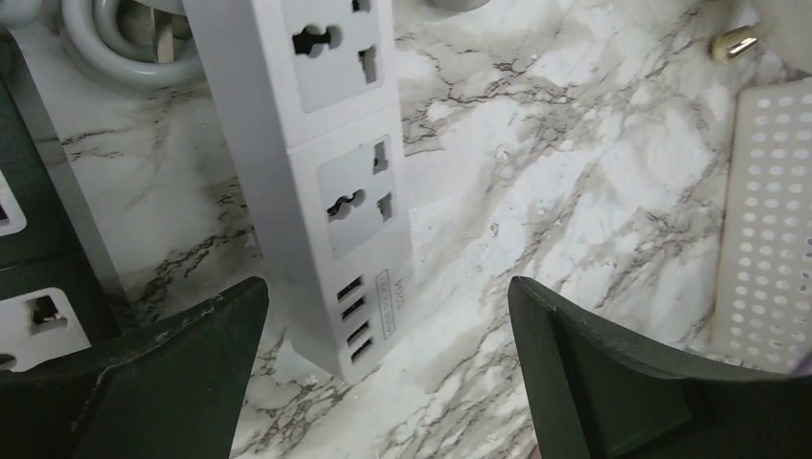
For alignment with the white power strip located at (297, 54), the direction of travel is left.
Along the tool axis, the white power strip located at (297, 54) sits beyond the tool tip by 2.0cm.
